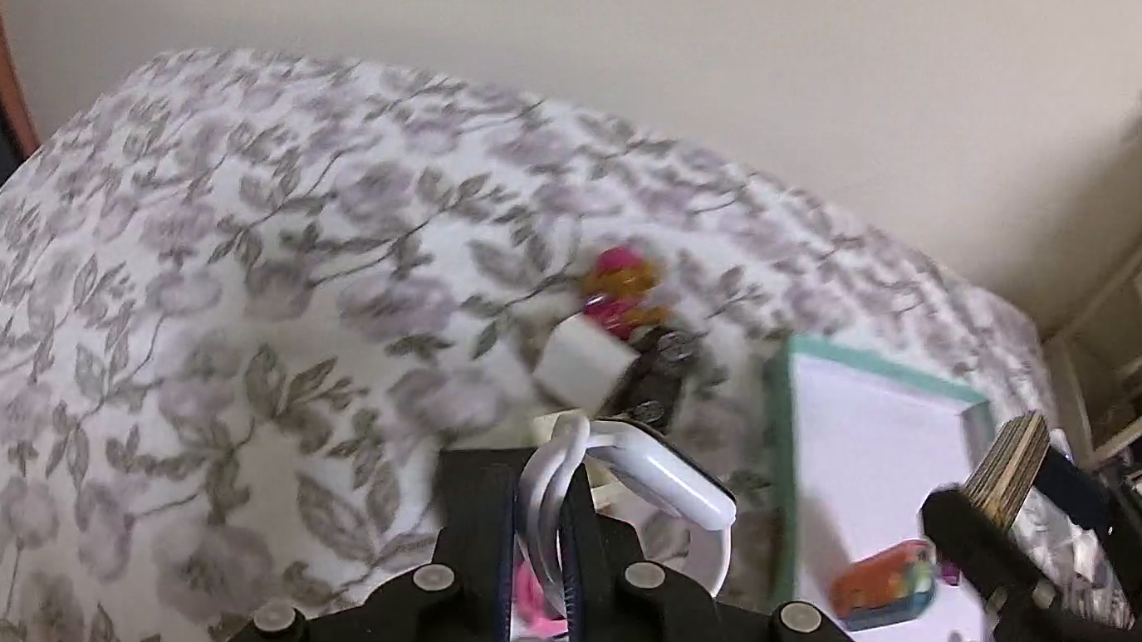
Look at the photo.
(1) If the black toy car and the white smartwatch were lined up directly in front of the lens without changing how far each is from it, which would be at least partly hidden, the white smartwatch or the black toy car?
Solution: The black toy car
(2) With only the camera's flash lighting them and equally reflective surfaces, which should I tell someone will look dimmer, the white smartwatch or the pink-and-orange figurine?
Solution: The pink-and-orange figurine
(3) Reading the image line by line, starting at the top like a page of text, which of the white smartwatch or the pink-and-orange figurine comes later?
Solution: The white smartwatch
